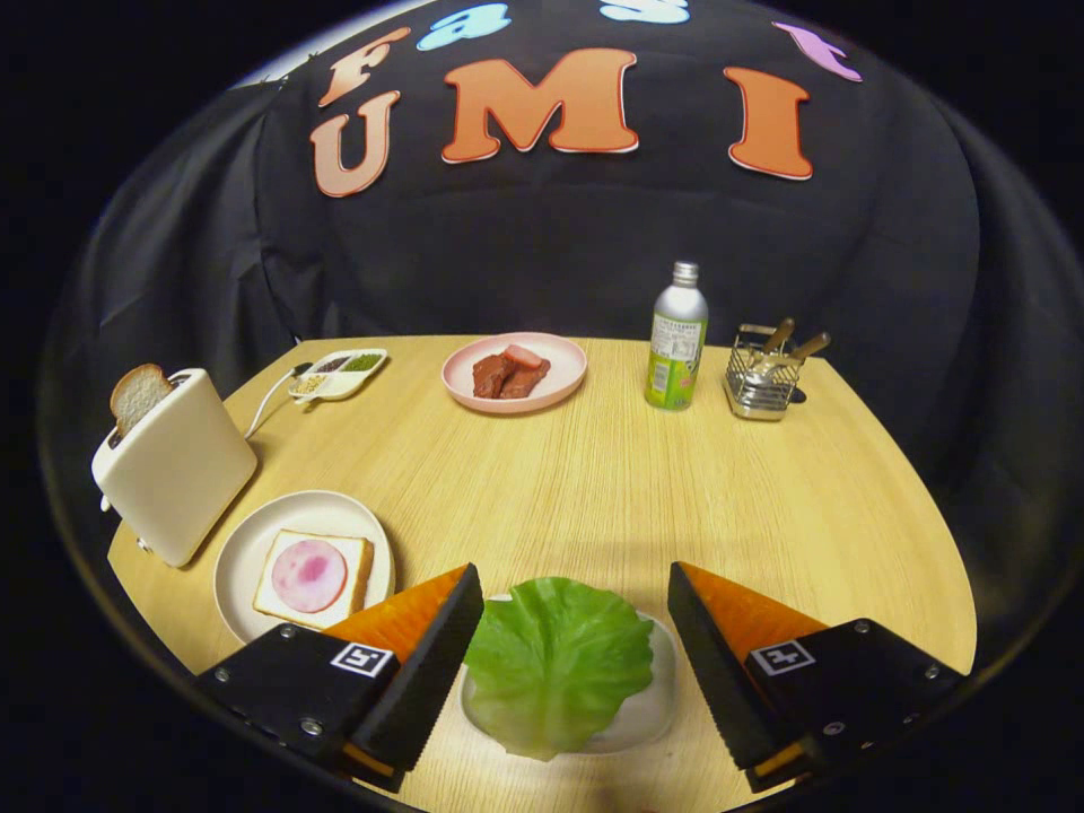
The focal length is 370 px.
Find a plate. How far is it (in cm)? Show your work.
Location: (566, 357)
Opposite edges: (443, 379), (586, 366)
Size in pixels = sqrt((586 - 443)^2 + (379 - 366)^2) = 144 px
True size: about 20.0 cm
Distance = focal length * true size / size in pixels = 370 * 20.0 / 144 = 51.4 cm
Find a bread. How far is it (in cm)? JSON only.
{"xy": [356, 549], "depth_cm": 23.3}
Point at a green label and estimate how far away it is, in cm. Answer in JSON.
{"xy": [676, 340], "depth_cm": 36.8}
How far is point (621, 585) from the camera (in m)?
0.252
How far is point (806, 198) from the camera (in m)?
0.421
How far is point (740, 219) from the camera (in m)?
0.487
